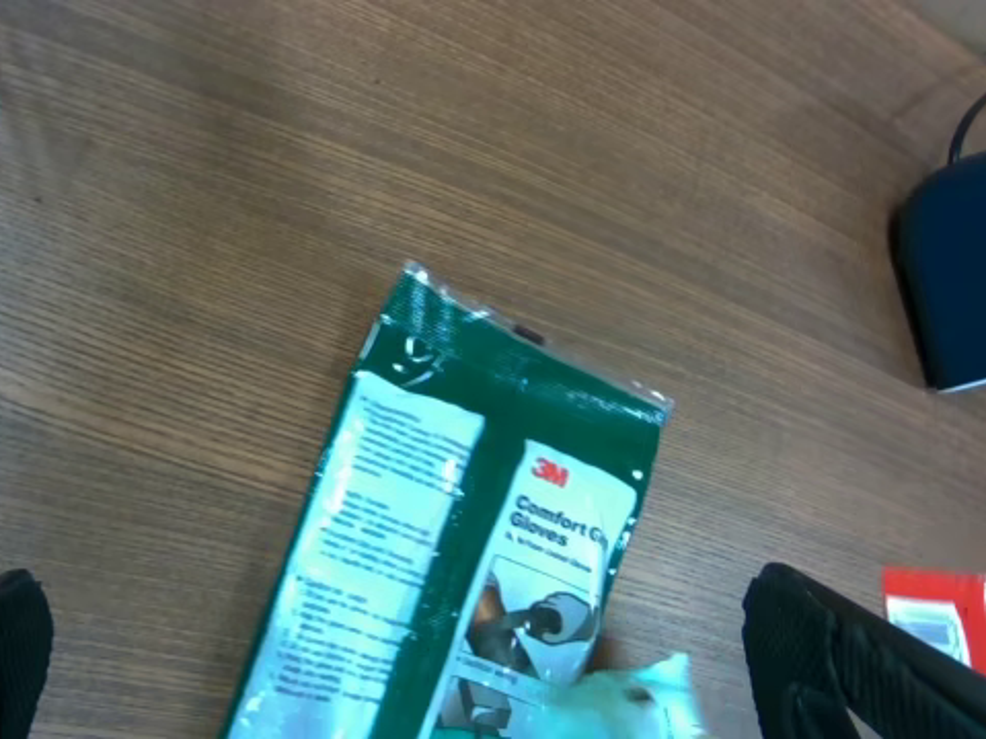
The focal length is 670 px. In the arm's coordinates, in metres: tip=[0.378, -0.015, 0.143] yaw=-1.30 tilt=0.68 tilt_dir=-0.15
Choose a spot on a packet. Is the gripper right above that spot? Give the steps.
Packet: pixel (485, 471)
Where the gripper would land: (258, 527)
Gap right in the picture ≈ 0.084 m
Gap up in the picture ≈ 0.021 m
Picture right, in the arm's axes = (cos(yaw), sin(yaw)) = (cos(-1.30), sin(-1.30)) = (0.267, -0.964)
Picture up, in the arm's axes = (-sin(yaw), cos(yaw)) = (0.964, 0.267)
Move = gap right × picture right + gap up × picture up = 0.084 × (0.267, -0.964) + 0.021 × (0.964, 0.267) = (0.043, -0.075) m
Target = tip + move = (0.378, -0.015) + (0.043, -0.075) = (0.421, -0.090) m
Length of the move = √(0.043² + (-0.075)²) = 0.086 m
Lined up (within 0.02 m)? 0.086 ≥ 0.02, so no
